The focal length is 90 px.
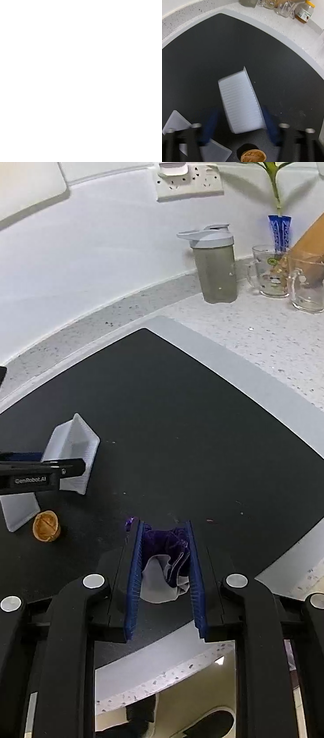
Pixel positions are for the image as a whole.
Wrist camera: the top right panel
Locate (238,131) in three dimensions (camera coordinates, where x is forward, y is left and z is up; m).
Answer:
(0.088, 0.004, -0.054)

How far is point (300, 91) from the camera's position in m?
0.177

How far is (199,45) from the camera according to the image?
6.98 inches

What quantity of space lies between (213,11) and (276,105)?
0.364 m

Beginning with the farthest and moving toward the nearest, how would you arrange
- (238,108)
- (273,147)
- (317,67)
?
1. (317,67)
2. (273,147)
3. (238,108)

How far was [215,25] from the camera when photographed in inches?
8.60

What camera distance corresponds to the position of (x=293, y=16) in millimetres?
396

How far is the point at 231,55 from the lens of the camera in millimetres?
180

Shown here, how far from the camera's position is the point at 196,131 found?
65 mm

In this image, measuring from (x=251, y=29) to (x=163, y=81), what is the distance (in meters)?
0.255

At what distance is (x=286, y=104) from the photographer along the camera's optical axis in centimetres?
15.7

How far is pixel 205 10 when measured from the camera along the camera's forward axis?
0.245 meters

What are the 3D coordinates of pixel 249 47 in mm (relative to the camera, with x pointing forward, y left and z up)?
(200, -14, 77)

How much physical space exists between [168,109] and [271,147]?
18.2 centimetres

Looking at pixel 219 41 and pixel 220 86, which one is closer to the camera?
pixel 220 86

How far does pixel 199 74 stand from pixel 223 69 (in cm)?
4.4

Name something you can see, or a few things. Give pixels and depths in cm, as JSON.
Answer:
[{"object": "mat", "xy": [209, 50], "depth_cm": 17.6}, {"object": "white box", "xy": [241, 101], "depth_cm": 9.9}, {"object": "lid", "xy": [215, 157], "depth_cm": 9.3}]

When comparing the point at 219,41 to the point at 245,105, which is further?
the point at 219,41
